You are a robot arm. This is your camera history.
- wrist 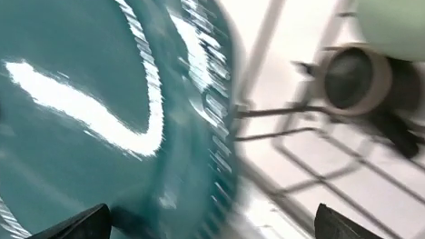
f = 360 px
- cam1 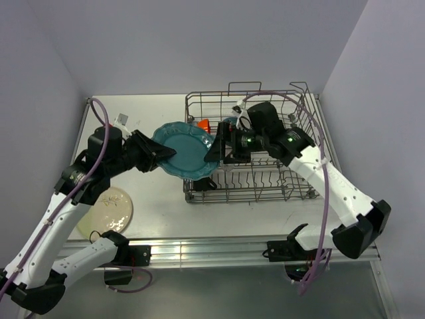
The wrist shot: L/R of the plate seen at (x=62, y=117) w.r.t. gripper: left
